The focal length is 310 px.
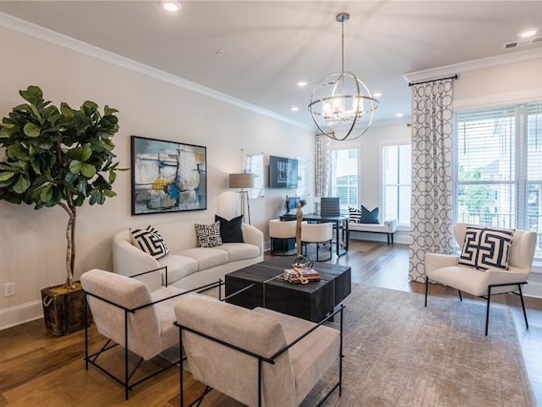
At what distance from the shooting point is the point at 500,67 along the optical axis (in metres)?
4.03

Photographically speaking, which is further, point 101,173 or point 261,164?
point 261,164

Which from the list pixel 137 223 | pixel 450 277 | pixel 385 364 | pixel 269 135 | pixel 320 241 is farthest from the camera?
pixel 269 135

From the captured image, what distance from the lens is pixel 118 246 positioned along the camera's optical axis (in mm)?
3528

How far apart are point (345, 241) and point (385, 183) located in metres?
2.25

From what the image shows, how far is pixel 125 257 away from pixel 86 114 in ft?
5.11

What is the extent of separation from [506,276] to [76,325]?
13.8 feet

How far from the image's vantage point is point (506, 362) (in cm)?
243

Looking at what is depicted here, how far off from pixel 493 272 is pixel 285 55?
10.9 ft

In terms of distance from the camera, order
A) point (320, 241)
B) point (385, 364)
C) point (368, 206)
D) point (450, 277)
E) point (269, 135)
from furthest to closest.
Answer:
point (368, 206), point (269, 135), point (320, 241), point (450, 277), point (385, 364)

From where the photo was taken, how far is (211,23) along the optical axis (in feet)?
10.2

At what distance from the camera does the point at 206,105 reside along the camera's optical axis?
5.18m

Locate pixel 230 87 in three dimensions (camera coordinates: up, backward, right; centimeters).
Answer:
(191, -506, -67)

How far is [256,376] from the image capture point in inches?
59.1

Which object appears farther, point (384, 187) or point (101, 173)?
point (384, 187)

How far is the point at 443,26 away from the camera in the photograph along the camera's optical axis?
10.5ft

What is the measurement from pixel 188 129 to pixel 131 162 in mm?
1161

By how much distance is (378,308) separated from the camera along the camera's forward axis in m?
3.51

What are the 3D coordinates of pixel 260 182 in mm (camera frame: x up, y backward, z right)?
(452, -6487, -213)

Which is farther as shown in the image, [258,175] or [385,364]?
[258,175]

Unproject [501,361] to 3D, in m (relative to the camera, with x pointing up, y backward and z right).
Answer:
(-1.25, -2.45, 1.82)

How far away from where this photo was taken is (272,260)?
379 cm

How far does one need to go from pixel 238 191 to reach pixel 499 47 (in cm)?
434
